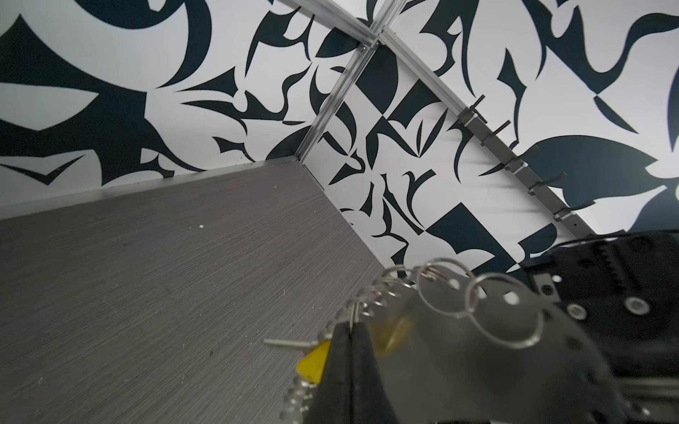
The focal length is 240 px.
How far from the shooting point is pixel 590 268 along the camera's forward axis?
134mm

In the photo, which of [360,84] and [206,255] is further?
[360,84]

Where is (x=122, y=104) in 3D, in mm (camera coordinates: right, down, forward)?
(-349, -142, 365)

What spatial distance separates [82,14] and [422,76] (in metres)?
0.62

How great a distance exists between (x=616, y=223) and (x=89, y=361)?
3.128 feet

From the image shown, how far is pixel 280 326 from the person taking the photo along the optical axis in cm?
45.8

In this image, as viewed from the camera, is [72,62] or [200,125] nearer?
[72,62]

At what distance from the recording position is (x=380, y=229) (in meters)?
0.81

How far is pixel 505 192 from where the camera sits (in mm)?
606

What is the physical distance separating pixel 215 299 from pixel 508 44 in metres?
0.78

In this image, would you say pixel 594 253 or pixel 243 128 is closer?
pixel 594 253

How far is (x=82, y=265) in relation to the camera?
343 millimetres

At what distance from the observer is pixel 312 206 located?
2.392ft

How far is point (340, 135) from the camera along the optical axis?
0.80m

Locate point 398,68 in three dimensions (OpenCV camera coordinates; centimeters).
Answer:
(13.8, -34.8, 65.7)

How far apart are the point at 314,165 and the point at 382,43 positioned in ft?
1.38

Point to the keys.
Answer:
(311, 361)

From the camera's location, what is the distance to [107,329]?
12.61 inches
